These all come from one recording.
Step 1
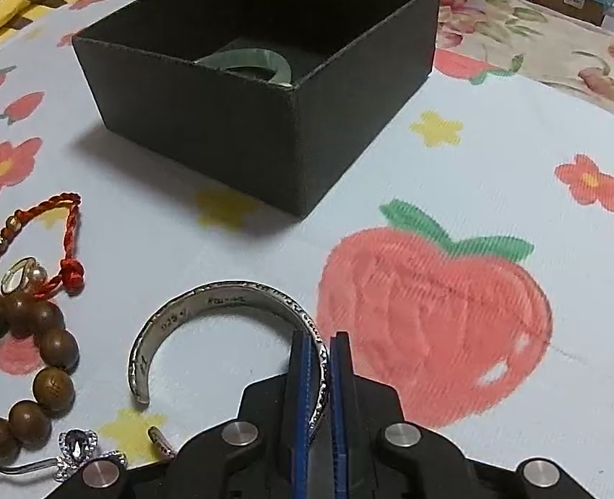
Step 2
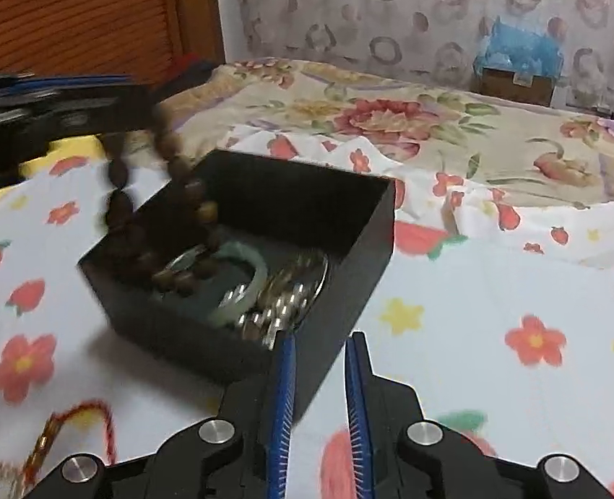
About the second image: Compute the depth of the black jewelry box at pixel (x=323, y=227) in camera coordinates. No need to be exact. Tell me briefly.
28 centimetres or so.
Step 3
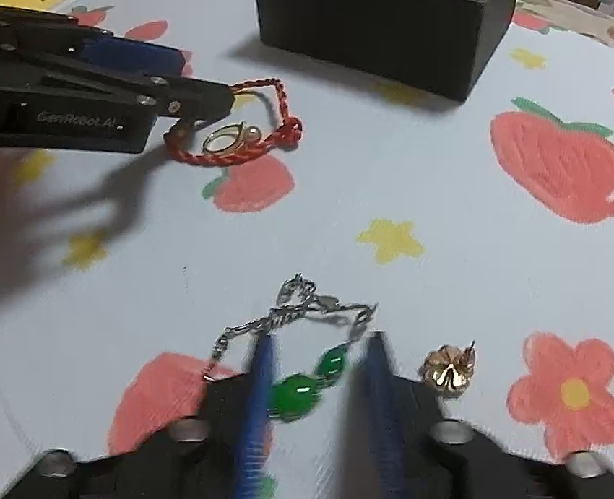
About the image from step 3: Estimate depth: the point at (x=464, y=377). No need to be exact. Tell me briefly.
Roughly 12 centimetres.
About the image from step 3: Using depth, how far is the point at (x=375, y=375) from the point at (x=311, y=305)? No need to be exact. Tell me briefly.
Roughly 4 centimetres.
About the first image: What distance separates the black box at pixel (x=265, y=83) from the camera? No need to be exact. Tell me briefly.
About 12 centimetres.
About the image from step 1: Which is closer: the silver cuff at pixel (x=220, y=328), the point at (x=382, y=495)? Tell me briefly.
It's the point at (x=382, y=495).
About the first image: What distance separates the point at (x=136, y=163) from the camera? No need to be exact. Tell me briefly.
I'd estimate 19 centimetres.
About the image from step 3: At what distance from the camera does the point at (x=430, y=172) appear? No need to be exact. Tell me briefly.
Estimated at 18 centimetres.
